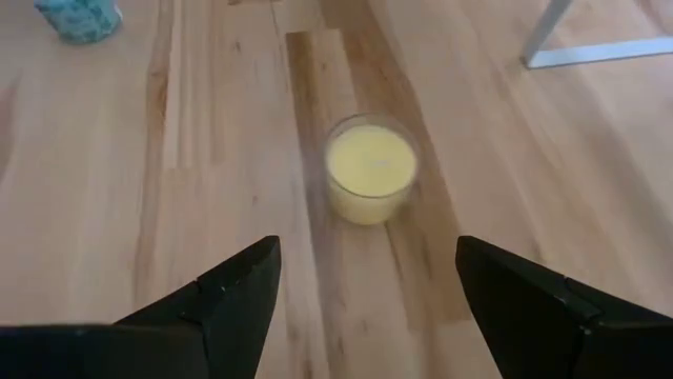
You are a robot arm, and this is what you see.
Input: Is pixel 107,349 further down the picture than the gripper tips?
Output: Yes.
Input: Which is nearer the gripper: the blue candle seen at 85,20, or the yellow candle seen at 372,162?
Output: Among the blue candle seen at 85,20 and the yellow candle seen at 372,162, the end effector's fingertips are closer to the yellow candle.
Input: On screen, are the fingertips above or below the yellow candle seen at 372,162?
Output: In the image, the fingertips are below the yellow candle seen at 372,162.
